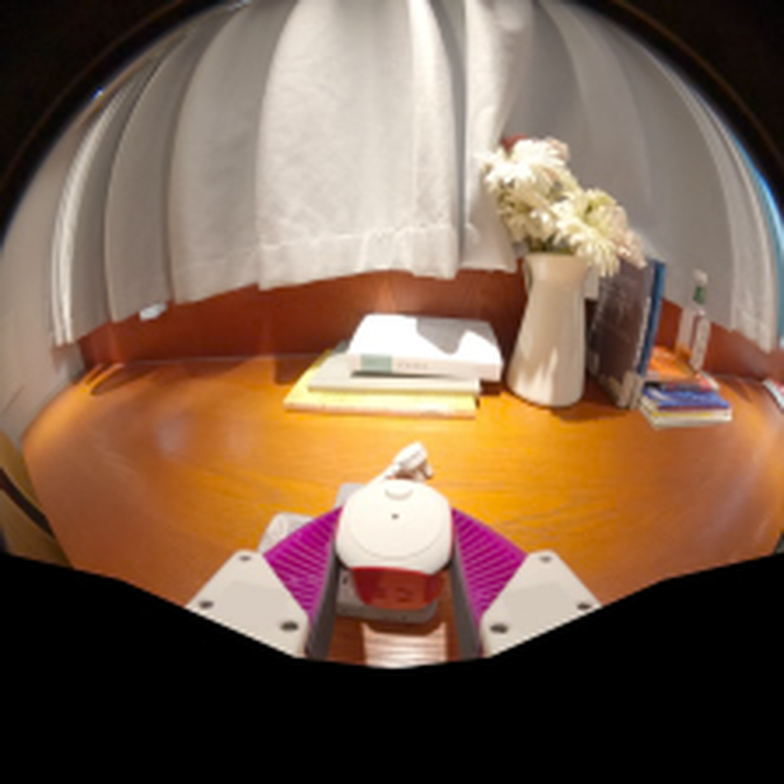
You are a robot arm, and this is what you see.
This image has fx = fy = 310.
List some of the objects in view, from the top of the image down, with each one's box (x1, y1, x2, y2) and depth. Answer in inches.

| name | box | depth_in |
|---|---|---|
| white vase | [508, 252, 588, 406] | 15.3 |
| white book | [346, 315, 504, 382] | 17.9 |
| white book | [308, 343, 480, 396] | 18.9 |
| yellow book | [284, 350, 476, 420] | 17.5 |
| gray plastic object | [259, 483, 438, 623] | 8.8 |

